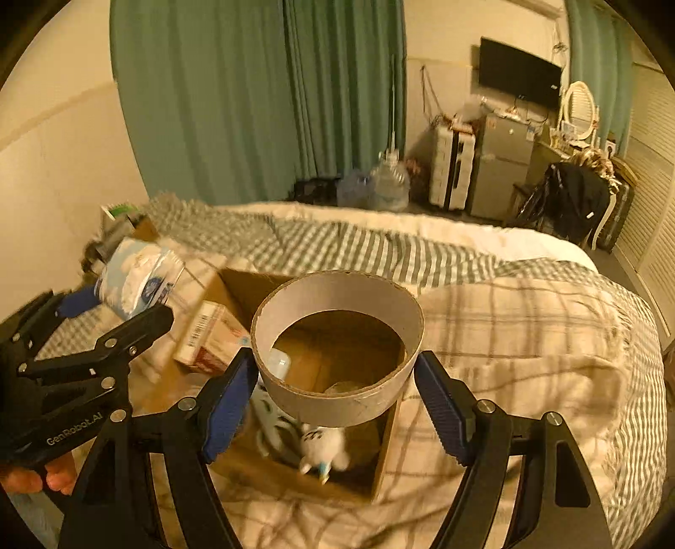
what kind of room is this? it looks like a bedroom, with a bed covered in checked bedding.
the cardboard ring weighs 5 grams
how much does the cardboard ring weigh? 5 grams
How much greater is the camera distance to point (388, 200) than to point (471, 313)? 129.4 centimeters
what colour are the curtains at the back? green
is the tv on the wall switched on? no, its screen is dark.
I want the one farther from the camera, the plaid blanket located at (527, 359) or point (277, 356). point (277, 356)
